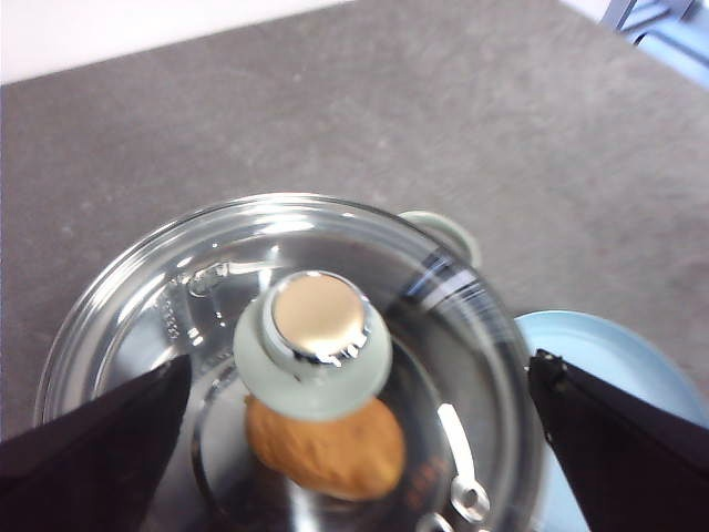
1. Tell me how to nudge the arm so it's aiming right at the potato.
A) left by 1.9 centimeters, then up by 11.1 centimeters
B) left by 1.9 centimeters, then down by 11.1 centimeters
B)
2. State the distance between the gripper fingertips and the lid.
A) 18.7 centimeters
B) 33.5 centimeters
A)
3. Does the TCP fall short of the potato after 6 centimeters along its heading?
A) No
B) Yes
B)
